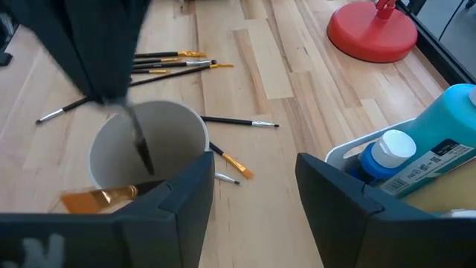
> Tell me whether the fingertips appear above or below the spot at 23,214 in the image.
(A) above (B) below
A
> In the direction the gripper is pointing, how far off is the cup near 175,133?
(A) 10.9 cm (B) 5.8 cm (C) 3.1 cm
A
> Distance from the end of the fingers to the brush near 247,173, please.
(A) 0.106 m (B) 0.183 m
B
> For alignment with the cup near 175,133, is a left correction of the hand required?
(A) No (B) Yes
B
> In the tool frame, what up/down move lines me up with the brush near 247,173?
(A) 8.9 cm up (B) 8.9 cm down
B
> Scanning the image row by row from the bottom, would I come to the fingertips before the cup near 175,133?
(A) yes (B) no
A
